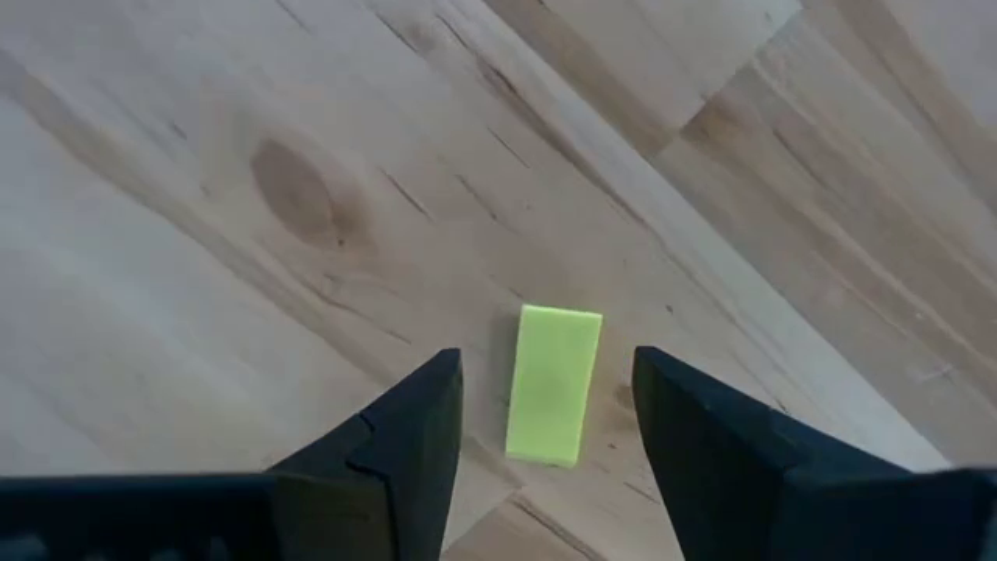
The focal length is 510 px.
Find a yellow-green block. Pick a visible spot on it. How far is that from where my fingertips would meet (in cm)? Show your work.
Where the fingertips would meet: pixel (559, 369), depth ≈ 10.9 cm
Yellow-green block: pixel (556, 382), depth ≈ 13.3 cm
Ahead = object depth − fingertip depth = 13.3 − 10.9 = 2.4 cm
Right of the fingertips ≈ 0.2 cm
Down from the fingertips ≈ 0.8 cm
Straight-line distance = √(ahead² + right² + down²) = √(2.4² + 0.2² + 0.8²) = 2.5 cm
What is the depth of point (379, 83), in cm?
11.6
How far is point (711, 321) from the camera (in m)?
0.126
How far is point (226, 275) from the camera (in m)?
0.135
